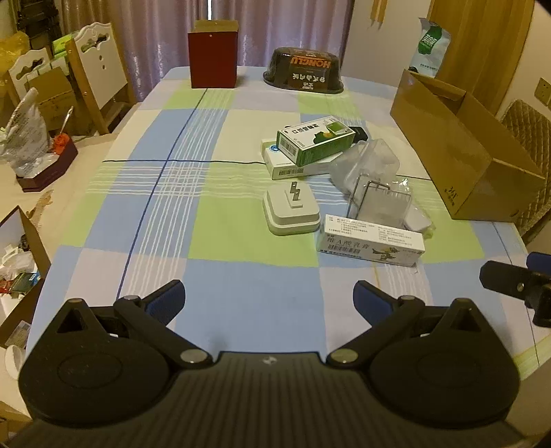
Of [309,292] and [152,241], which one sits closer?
[309,292]

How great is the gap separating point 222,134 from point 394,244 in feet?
1.070

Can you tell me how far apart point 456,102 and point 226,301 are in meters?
0.695

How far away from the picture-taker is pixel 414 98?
1.400 feet

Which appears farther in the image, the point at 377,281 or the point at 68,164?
the point at 68,164

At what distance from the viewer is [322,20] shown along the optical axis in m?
1.131

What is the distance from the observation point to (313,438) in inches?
1.36

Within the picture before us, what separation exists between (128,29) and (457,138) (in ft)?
5.692

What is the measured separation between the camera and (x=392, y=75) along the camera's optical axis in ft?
2.632

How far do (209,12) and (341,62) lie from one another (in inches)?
33.60

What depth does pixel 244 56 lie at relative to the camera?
1347mm

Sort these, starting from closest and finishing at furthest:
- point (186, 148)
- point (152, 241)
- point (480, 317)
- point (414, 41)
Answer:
point (480, 317)
point (152, 241)
point (186, 148)
point (414, 41)

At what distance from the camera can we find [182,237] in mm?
289

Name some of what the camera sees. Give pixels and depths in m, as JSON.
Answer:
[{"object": "open cardboard box", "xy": [461, 152], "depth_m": 0.308}, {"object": "green medicine box", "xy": [315, 140], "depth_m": 0.344}, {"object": "white plug adapter", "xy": [291, 209], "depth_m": 0.293}, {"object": "dark red box", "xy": [214, 55], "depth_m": 0.478}, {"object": "black oval container", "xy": [303, 71], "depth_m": 0.536}, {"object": "long white ointment box", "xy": [372, 245], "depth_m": 0.264}]

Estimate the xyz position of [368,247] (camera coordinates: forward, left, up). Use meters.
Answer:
(0.268, -0.110, -0.030)

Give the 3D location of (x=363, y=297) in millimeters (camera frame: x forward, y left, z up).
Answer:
(123, -49, -40)

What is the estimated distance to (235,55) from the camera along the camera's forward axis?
0.488 meters

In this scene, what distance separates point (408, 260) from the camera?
0.894 feet
